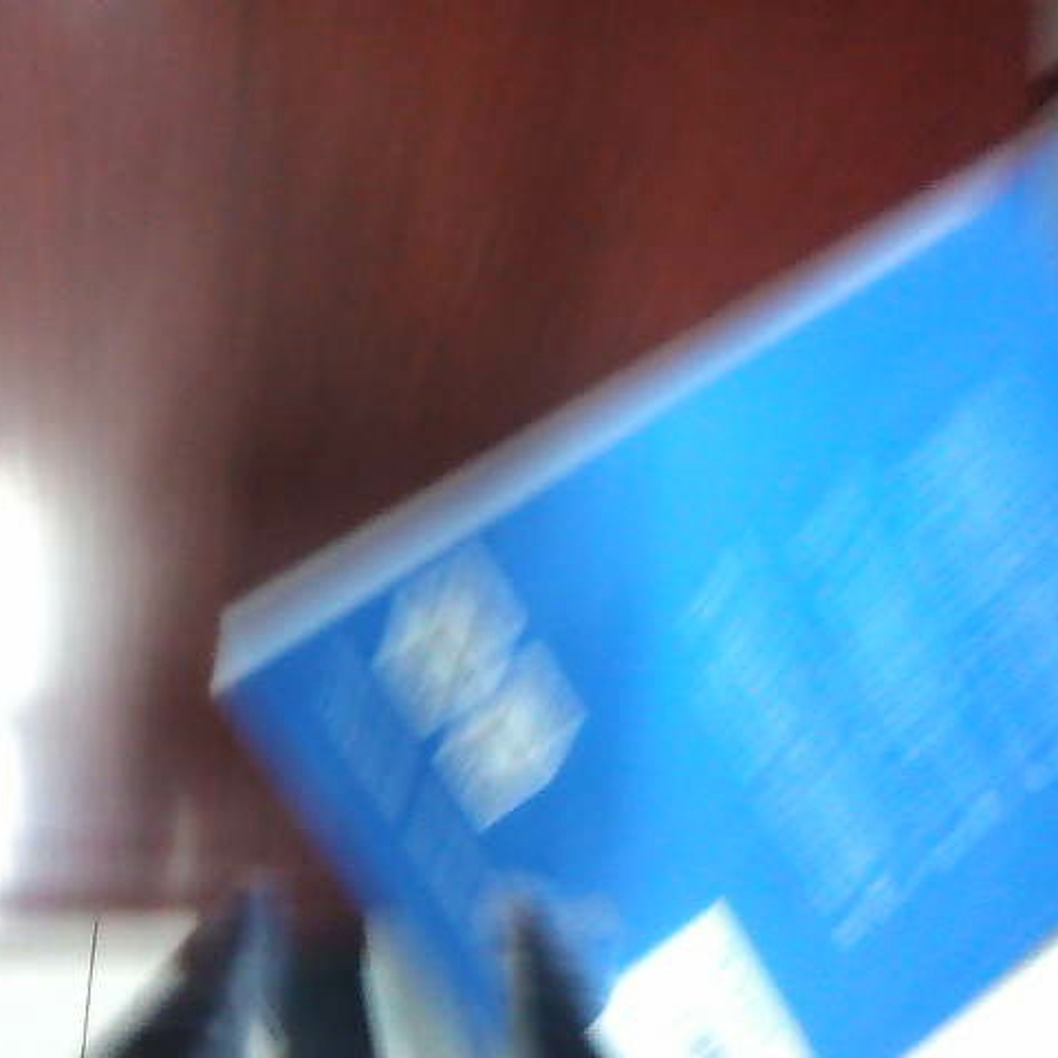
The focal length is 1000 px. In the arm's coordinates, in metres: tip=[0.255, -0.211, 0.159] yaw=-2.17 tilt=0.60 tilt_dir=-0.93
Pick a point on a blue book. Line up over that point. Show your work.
Blue book: pixel (816, 662)
Spot straight below the gripper: (315, 749)
Error right in the image: about 0.112 m
Error up in the image: about 0.018 m
Image right, in the arm's axes = (cos(yaw), sin(yaw)) = (cos(-2.17), sin(-2.17)) = (-0.564, -0.826)
Image up, in the arm's axes = (-sin(yaw), cos(yaw)) = (0.826, -0.564)
Move = error right * image right + error up * image up = 0.112 * (-0.564, -0.826) + 0.018 * (0.826, -0.564) = (-0.048, -0.103) m
Target = tip + move = (0.255, -0.211) + (-0.048, -0.103) = (0.207, -0.314) m
Distance to move = sqrt((-0.048)^2 + (-0.103)^2) = 0.114 m
Lined up before moving (within 0.02 m)? 0.114 >= 0.02, so no
